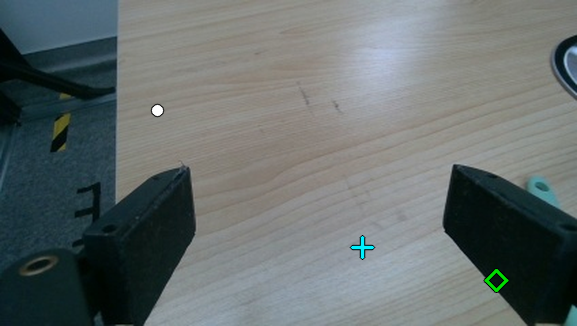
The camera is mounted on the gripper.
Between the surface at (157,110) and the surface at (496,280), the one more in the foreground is the surface at (496,280).
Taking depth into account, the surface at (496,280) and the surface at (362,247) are 3.7 inches apart.
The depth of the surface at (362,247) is 6.6 inches.
